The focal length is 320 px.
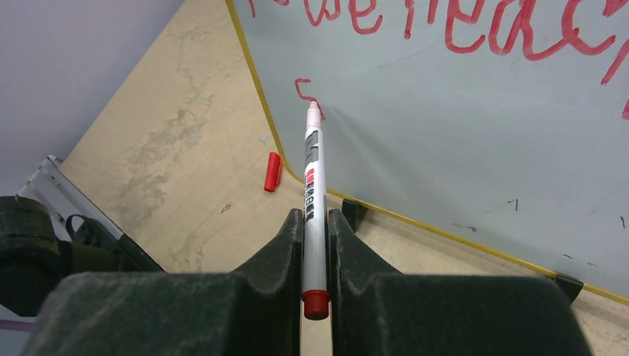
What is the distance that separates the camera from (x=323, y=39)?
181 mm

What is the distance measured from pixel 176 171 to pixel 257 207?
139 mm

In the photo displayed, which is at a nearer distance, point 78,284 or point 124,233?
point 78,284

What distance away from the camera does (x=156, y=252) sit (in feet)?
1.191

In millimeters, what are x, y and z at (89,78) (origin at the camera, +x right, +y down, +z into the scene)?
(-373, -167, 513)

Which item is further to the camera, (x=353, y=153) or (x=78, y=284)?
(x=353, y=153)

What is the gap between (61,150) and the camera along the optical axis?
0.525 meters

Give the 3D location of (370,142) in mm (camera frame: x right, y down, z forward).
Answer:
(33, -26, 215)

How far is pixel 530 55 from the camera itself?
0.420ft

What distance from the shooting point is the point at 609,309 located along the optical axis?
0.201 meters

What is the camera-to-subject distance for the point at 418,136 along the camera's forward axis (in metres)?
0.188

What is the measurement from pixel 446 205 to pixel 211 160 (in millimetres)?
279

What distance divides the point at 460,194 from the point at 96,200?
0.466m

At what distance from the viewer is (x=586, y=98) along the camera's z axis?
0.127 metres

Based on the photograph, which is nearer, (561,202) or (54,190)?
(561,202)

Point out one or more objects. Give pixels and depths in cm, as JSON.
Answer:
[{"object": "marker", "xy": [311, 179], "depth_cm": 15.2}, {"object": "red cap", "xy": [271, 170], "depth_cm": 33.3}]

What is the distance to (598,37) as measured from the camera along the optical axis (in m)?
0.112

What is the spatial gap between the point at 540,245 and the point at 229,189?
288 millimetres
